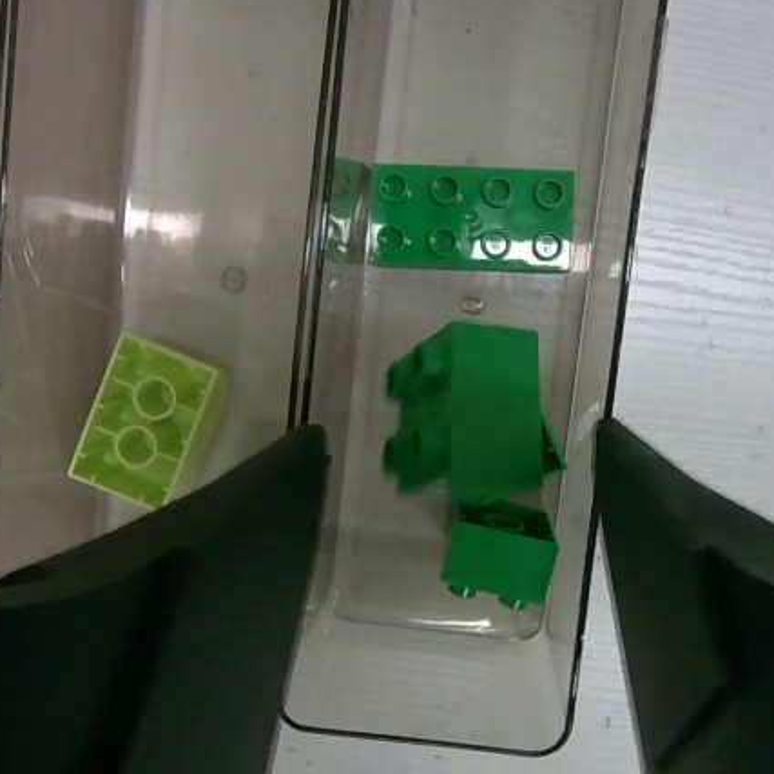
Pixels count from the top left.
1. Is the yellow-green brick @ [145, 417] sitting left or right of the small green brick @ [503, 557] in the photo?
Left
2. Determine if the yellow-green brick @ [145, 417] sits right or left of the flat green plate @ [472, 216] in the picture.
Left
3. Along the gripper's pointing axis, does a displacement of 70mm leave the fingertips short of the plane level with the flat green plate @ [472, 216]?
Yes
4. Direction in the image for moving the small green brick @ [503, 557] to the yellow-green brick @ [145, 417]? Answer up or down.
Up
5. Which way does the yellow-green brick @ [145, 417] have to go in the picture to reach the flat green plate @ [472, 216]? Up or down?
Up
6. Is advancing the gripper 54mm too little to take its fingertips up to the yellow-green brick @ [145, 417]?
No
